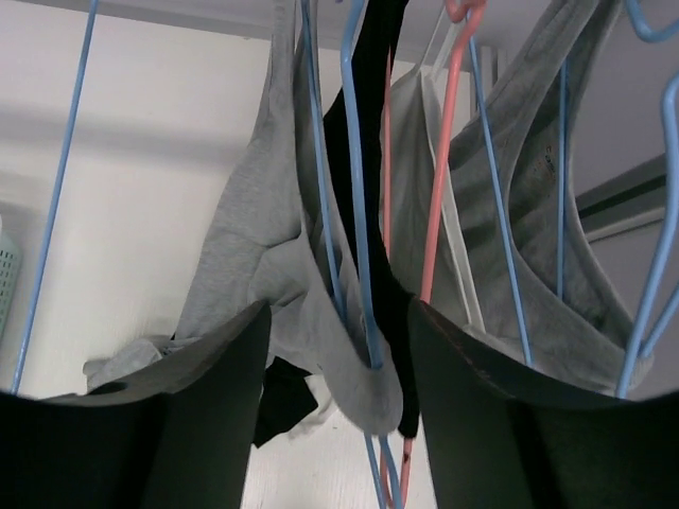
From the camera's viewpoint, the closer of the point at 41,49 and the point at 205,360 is the point at 205,360.
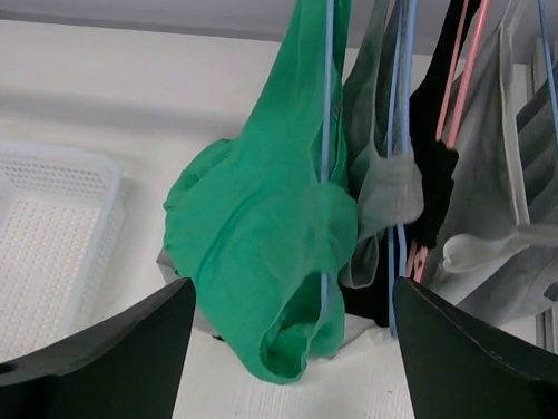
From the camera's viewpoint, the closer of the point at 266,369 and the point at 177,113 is the point at 266,369.
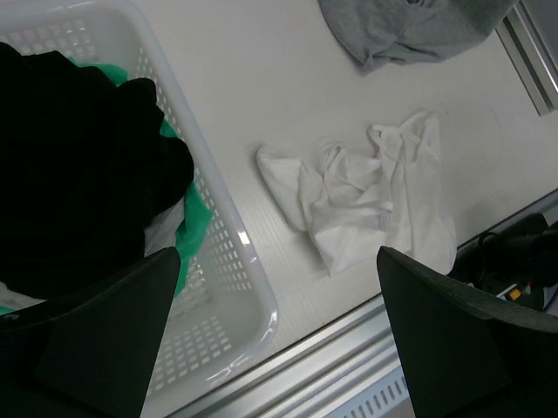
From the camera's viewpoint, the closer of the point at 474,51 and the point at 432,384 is the point at 432,384.
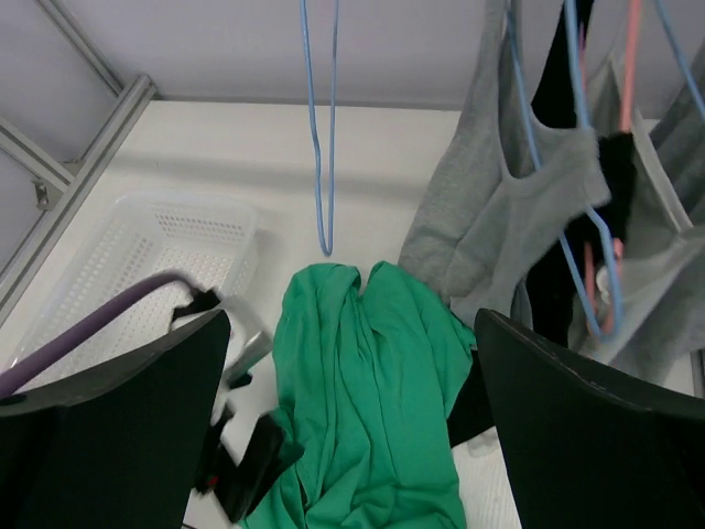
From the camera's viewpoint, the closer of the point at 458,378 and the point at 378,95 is the point at 458,378.
